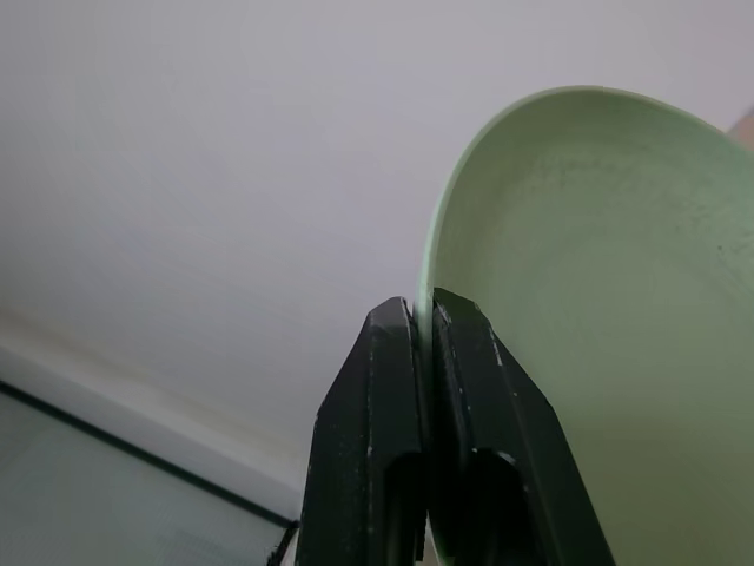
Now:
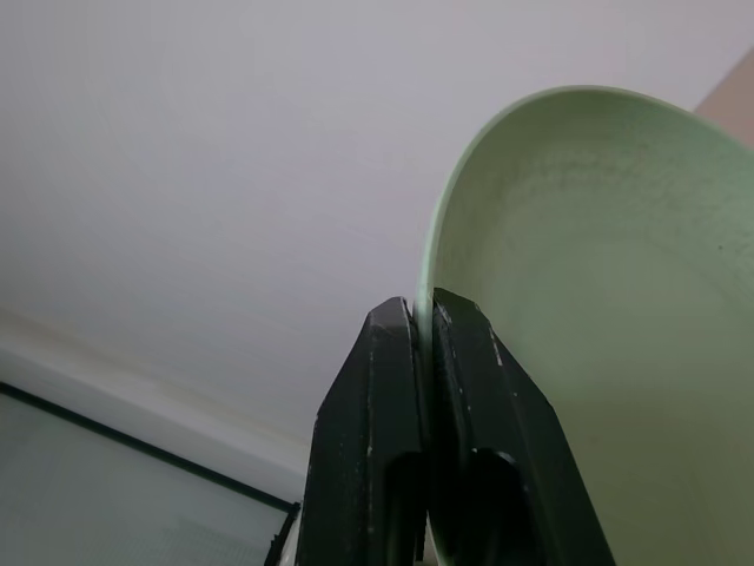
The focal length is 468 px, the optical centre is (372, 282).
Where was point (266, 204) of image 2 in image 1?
[279, 219]
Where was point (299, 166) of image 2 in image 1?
[314, 184]
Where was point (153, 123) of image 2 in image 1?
[173, 136]
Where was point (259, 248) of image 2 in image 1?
[270, 262]
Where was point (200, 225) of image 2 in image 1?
[213, 237]
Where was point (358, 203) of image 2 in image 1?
[370, 222]
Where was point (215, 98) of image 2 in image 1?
[234, 114]
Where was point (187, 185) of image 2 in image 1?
[203, 198]
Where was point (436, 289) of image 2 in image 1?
on the gripper
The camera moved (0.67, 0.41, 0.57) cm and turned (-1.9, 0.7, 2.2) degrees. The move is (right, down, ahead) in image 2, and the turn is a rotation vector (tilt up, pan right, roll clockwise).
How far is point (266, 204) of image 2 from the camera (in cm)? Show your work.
In image 1: (279, 219)
Lens distortion: small
With the camera's turn undone = (279, 219) rotated by (1.9, -0.7, -2.2) degrees = (270, 207)
Shift in x = 270 - 266 = 4 px, too small to triangulate
Estimated depth ≈ 84.8 cm
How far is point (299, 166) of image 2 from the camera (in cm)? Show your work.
In image 1: (314, 184)
Lens distortion: small
With the camera's turn undone = (314, 184) rotated by (1.9, -0.7, -2.2) degrees = (304, 170)
Shift in x = 304 - 299 = 5 px, too small to triangulate
Estimated depth ≈ 78.5 cm
